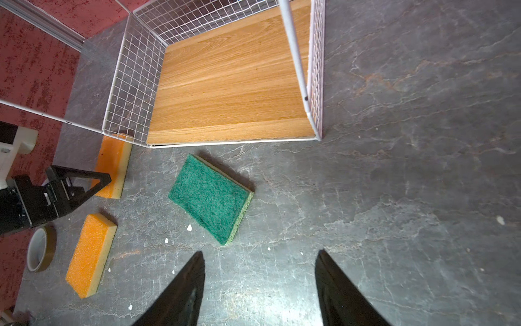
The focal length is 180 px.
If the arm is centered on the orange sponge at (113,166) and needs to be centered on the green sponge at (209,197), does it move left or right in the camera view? right
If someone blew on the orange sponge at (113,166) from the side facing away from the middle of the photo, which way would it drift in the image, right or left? right
